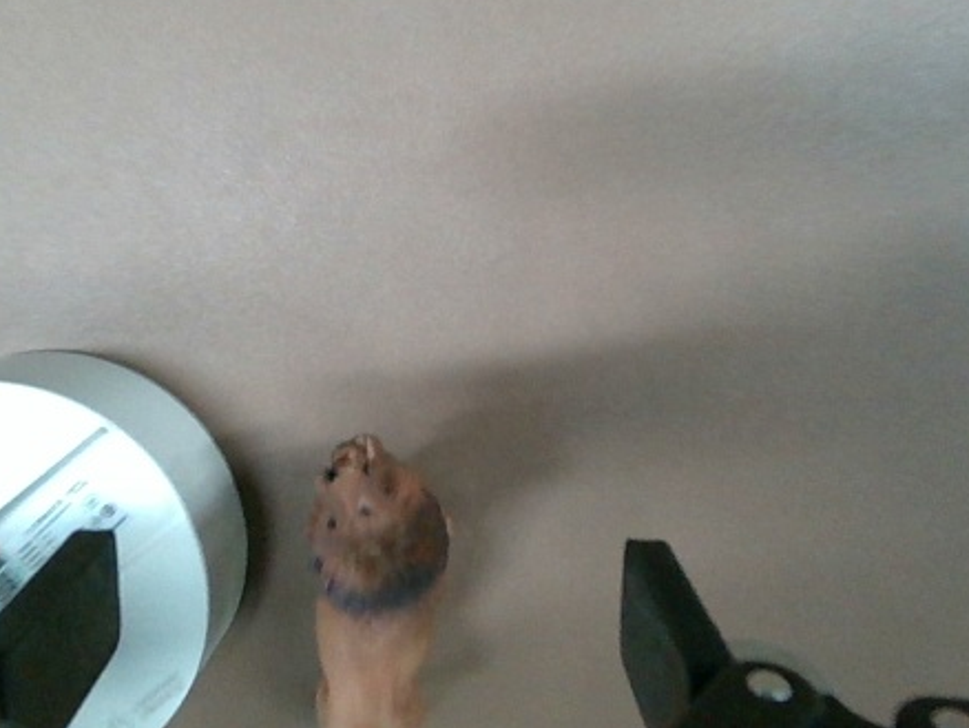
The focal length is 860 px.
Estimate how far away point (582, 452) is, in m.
0.252
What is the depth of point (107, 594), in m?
0.147
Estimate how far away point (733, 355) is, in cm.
24.5
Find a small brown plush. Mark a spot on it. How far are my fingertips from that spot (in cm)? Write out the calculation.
Where the fingertips would meet: at (371, 588), depth ≈ 16.4 cm
Small brown plush: at (377, 529), depth ≈ 18.8 cm
Forward = object depth − fingertip depth = 18.8 − 16.4 = 2.4 cm
Right of the fingertips ≈ 0.0 cm
Down from the fingertips ≈ -0.4 cm
Straight-line distance = √(forward² + right² + down²) = √(2.4² + 0.0² + (-0.4)²) = 2.4 cm
